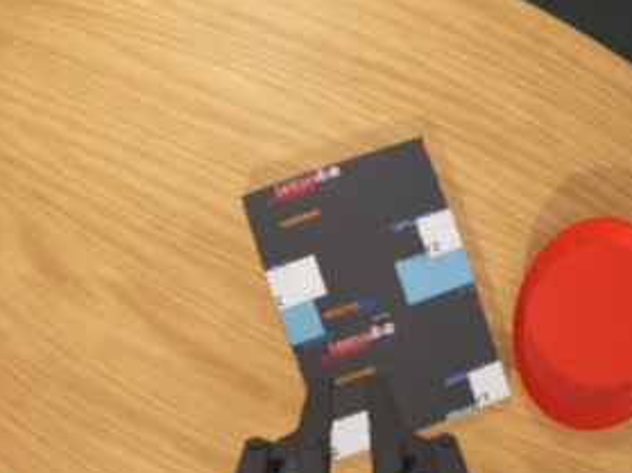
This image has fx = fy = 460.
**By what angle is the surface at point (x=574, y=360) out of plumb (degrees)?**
90°

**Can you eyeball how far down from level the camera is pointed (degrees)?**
84°

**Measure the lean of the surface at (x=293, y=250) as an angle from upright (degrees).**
90°

